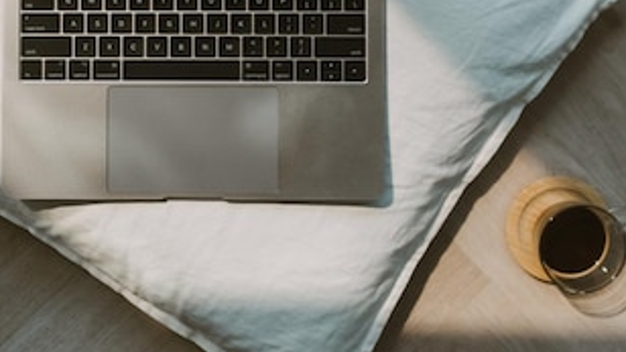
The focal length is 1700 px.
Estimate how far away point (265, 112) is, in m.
1.332
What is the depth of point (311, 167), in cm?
134.6
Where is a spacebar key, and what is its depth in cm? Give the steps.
Pixel: (181, 70)
Edges: (124, 70), (238, 70)
Apparent span = 238 − 124 = 114 px
Physical span ≈ 8.9 cm
Depth = focal length × physical span ÷ apparent span = 1700 × 8.9 ÷ 114 = 132.7 cm
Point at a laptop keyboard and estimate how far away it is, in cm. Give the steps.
Pixel: (194, 17)
Edges: (23, 17), (364, 17)
Apparent span = 364 − 23 = 341 px
Physical span ≈ 26.7 cm
Depth = focal length × physical span ÷ apparent span = 1700 × 26.7 ÷ 341 = 133.1 cm
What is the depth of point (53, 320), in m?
1.390
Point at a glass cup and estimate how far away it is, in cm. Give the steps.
Pixel: (590, 257)
Edges: (559, 208), (622, 310)
Apparent span = √((622 − 559)² + (310 − 208)²) = 120 px
Physical span ≈ 9.7 cm
Depth = focal length × physical span ÷ apparent span = 1700 × 9.7 ÷ 120 = 137.4 cm
